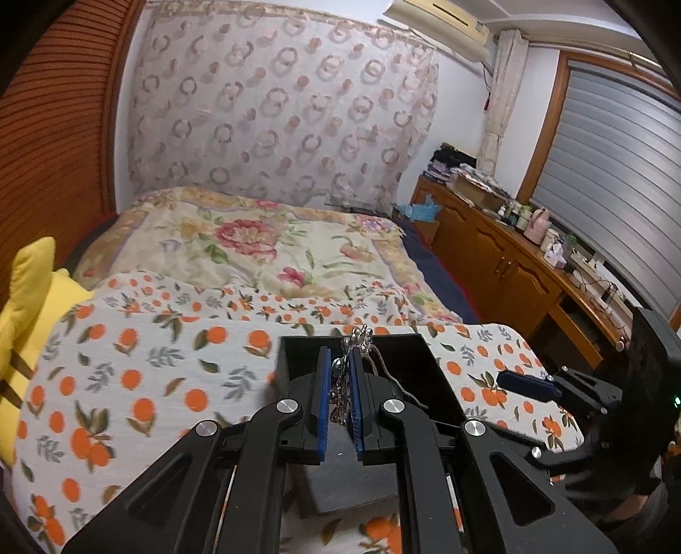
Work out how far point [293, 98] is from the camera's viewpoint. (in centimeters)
144.2 centimeters
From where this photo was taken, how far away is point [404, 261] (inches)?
43.4 inches
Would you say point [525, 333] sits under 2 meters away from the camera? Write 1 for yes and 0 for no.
1
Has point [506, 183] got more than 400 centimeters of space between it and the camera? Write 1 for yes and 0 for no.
0
